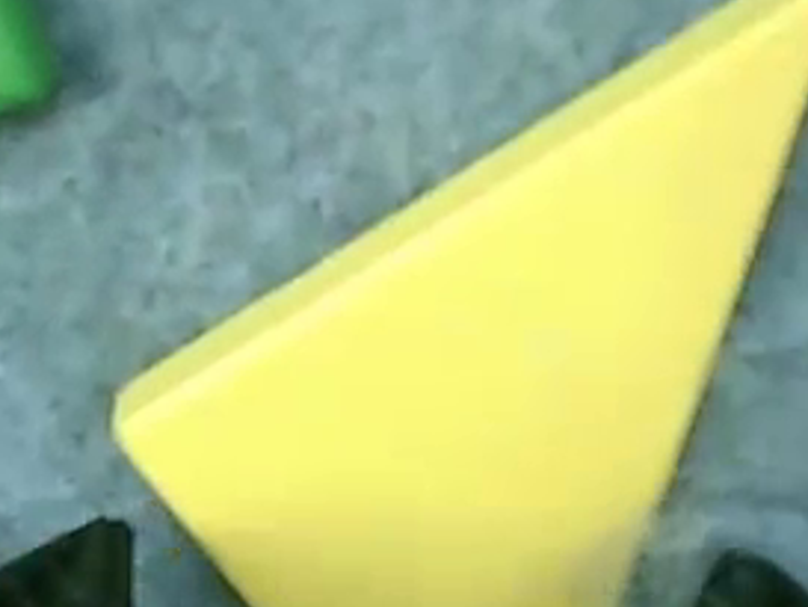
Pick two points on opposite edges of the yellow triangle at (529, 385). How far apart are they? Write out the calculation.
Real size ≈ 3.8 cm
Edge pixels: (274, 291), (685, 443)
Size in pixels = sqrt((685 - 274)^2 + (443 - 291)^2) = 438 px
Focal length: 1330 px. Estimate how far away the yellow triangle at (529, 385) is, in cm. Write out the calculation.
Distance from the camera = focal length * real size / size in pixels = 1330 * 3.8 / 438 = 11.5 cm
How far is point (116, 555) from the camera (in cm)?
11.7
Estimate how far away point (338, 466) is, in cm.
11.7
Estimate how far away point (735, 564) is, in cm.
11.9
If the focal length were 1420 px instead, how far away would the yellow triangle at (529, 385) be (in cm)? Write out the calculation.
Distance from the camera = focal length * real size / size in pixels = 1420 * 3.8 / 438 = 12.3 cm
